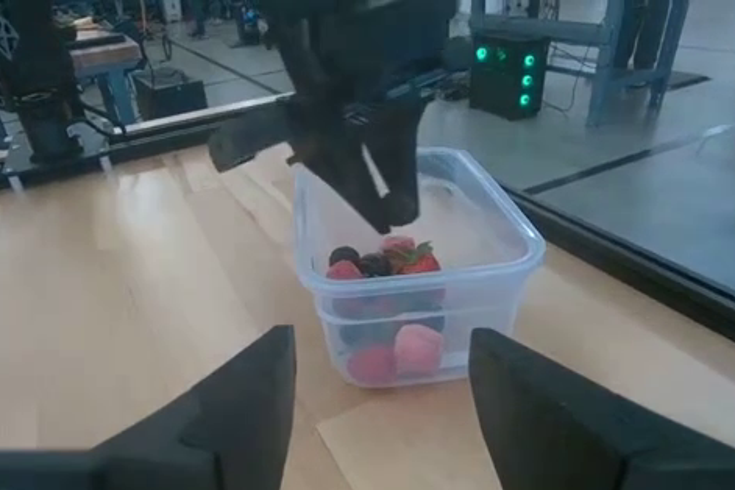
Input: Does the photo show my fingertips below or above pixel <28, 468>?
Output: above
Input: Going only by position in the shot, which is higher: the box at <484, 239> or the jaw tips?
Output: the box at <484, 239>
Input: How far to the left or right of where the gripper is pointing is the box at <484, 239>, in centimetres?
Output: right: 8.4 centimetres
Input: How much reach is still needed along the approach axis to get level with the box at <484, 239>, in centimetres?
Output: 21.4 centimetres
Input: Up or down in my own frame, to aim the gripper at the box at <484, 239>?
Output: down
